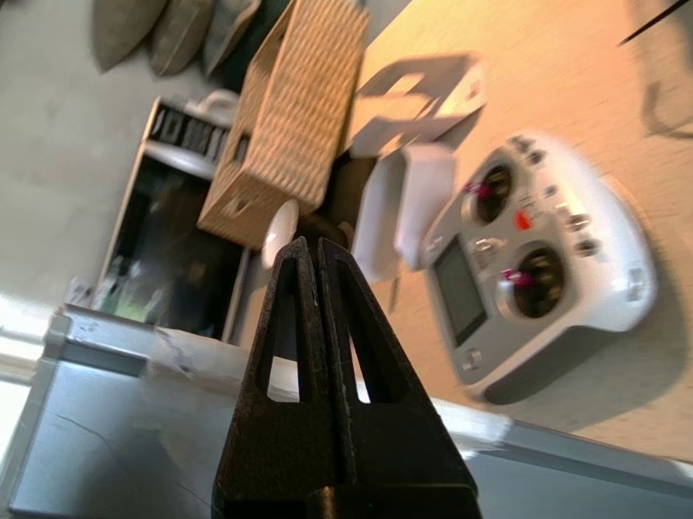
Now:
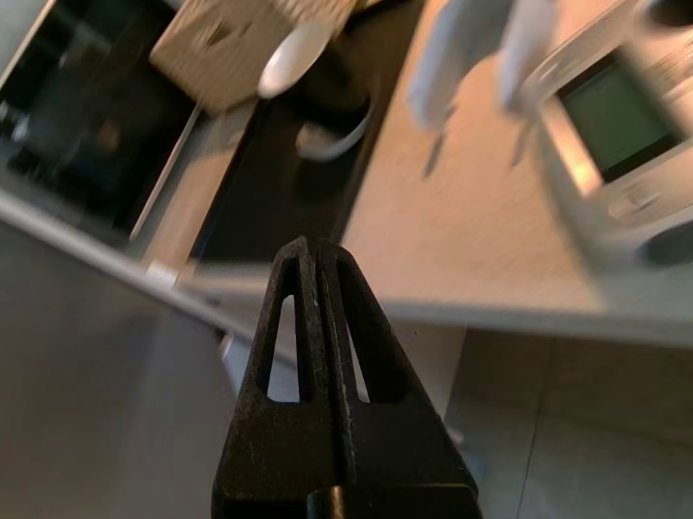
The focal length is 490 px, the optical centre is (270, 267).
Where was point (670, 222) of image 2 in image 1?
[487, 381]
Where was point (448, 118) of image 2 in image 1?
[398, 262]
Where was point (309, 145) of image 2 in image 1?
hidden
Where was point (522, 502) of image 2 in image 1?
out of view
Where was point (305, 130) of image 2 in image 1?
hidden
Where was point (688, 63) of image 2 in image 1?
[488, 254]
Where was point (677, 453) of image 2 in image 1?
out of view
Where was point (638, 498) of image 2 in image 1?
out of view
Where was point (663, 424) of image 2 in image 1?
out of view
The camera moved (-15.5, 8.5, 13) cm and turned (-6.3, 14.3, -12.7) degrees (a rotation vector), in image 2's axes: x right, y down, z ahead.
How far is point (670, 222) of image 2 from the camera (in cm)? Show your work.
Match in image 1: (487, 381)
Lens distortion: small
With the camera's turn undone = (487, 381) rotated by (6.3, -14.3, 12.7) degrees = (329, 348)
Disparity in x = 329 − 670 = -341 px
Pixels from centre = 329 − 270 = 59 px
Depth = (focal length × move right − pixels from centre × move ahead) ÷ disparity = (490 × (-15.5) − 59 × 13) ÷ (-341) = (-7595 − 767) ÷ (-341) = -8362 ÷ (-341) = 24.5 cm
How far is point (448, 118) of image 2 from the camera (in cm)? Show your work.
Match in image 1: (398, 262)
Lens distortion: small
With the camera's turn undone = (398, 262) rotated by (6.3, -14.3, 12.7) degrees = (278, 223)
Disparity in x = 278 − 448 = -170 px
Pixels from centre = 278 − 270 = 8 px
Depth = (focal length × move right − pixels from centre × move ahead) ÷ disparity = (490 × (-15.5) − 8 × 13) ÷ (-170) = (-7595 − 104) ÷ (-170) = -7699 ÷ (-170) = 45.3 cm
